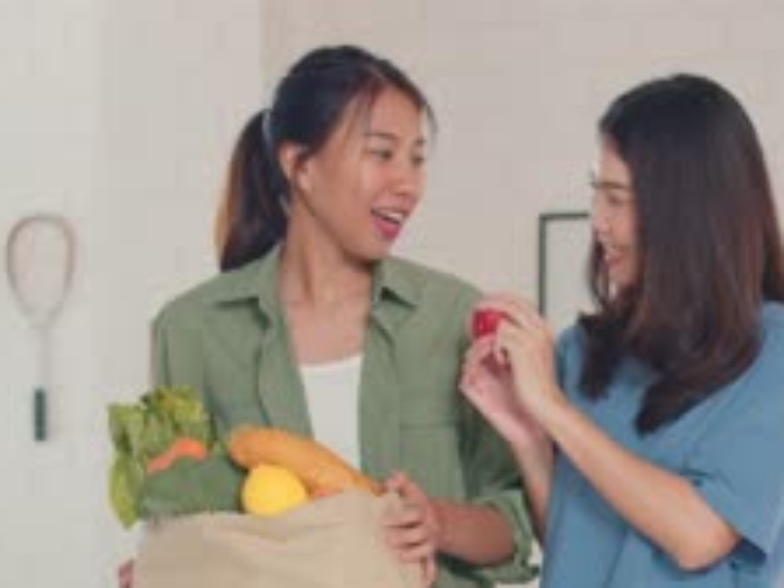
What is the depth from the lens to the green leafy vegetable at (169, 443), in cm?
170.0
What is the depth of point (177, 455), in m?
1.671
